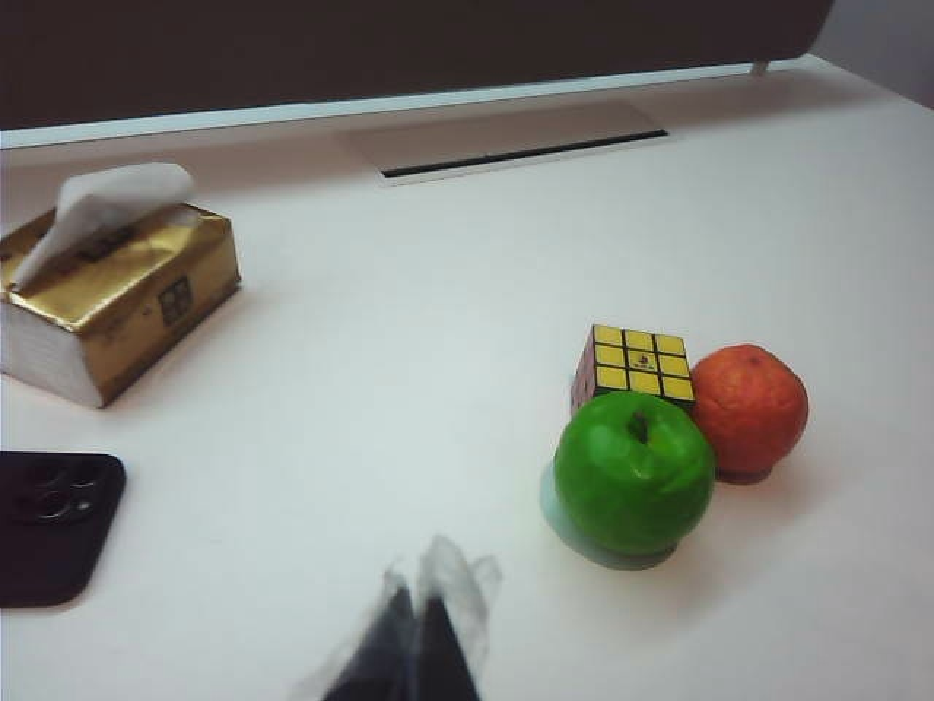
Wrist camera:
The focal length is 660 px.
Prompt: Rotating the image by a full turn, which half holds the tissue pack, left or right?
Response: left

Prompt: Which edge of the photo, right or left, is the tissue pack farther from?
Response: right

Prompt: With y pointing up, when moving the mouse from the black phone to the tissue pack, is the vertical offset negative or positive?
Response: positive

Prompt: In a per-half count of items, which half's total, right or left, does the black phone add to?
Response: left

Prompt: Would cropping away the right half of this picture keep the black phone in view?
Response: yes

